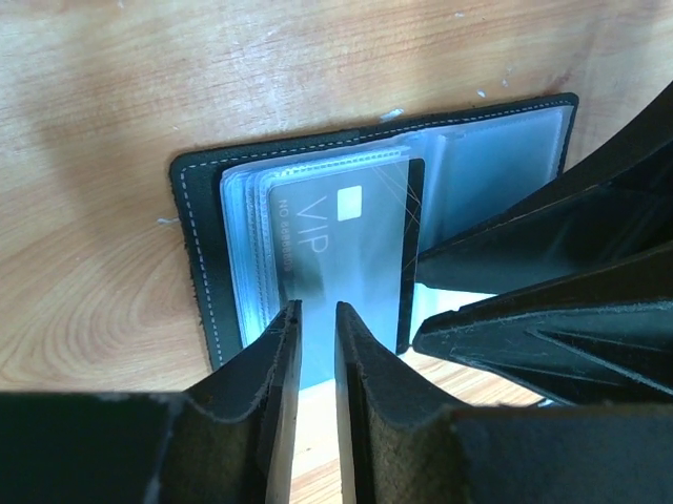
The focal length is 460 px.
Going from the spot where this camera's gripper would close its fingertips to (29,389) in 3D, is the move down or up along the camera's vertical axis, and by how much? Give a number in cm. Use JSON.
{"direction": "down", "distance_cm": 2.4}

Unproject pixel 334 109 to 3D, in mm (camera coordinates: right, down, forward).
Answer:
(-1, -44, 142)

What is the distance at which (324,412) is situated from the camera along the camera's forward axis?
0.675 feet

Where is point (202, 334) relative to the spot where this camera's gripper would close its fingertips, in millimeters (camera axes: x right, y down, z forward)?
(-41, 10, 8)

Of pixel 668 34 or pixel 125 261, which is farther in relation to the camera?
pixel 668 34

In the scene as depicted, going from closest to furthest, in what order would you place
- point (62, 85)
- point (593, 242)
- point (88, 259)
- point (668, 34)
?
point (62, 85), point (88, 259), point (593, 242), point (668, 34)

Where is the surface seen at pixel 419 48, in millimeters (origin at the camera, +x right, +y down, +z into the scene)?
(26, -65, 146)

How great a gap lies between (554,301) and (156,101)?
123 mm

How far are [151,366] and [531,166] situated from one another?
162mm

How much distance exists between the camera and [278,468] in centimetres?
7.1

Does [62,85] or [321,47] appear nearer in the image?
[62,85]

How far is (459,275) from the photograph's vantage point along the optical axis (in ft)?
0.551

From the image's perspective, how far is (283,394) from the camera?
0.079 metres

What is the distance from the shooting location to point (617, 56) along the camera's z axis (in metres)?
0.188

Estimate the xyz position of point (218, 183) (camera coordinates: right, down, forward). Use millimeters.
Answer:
(-35, -20, 132)

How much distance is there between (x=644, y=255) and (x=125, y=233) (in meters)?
0.144

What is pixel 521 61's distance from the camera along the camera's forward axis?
0.166 meters

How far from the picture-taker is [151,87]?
0.381 ft

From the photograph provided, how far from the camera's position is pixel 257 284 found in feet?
0.490

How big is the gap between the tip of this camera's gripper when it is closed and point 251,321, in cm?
2.4

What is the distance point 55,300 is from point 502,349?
0.137 m

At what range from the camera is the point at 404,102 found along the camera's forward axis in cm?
15.2

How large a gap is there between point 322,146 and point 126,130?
56 millimetres

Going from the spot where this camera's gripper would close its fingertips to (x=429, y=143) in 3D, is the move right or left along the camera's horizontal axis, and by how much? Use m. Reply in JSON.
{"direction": "right", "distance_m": 0.038}

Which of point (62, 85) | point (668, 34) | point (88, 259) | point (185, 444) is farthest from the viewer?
point (668, 34)

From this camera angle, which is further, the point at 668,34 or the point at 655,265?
the point at 668,34

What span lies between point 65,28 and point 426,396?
0.112 m
